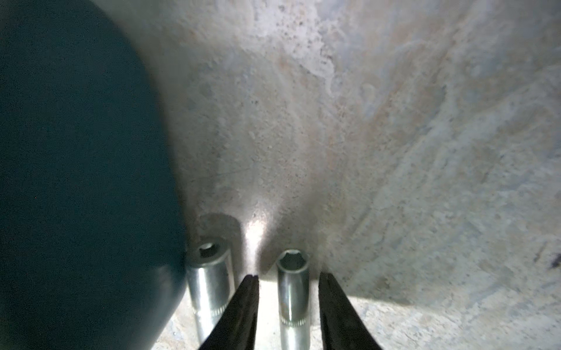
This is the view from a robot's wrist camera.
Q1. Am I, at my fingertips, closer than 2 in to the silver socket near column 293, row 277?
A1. Yes.

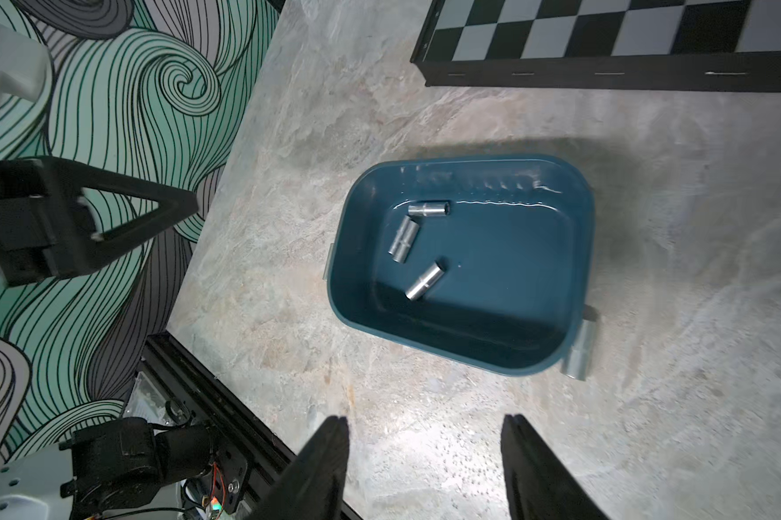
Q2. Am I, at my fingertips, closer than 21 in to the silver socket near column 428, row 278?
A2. Yes.

